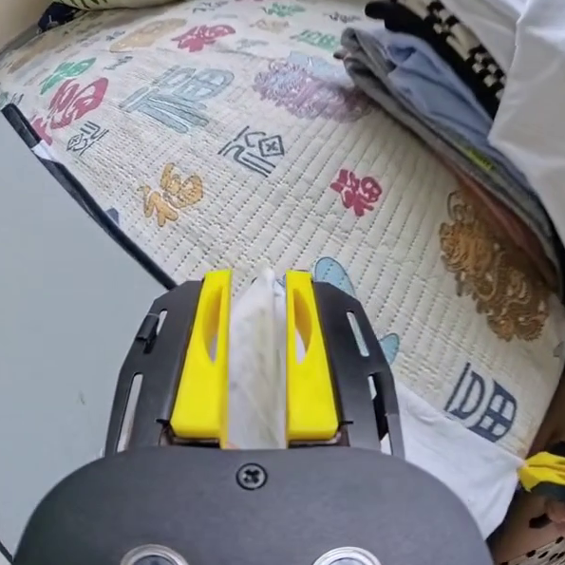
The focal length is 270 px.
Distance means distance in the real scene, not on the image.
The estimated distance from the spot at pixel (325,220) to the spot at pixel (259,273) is 120 millimetres.
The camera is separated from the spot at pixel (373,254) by 357 millimetres.
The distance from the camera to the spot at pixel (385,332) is 328 millimetres.
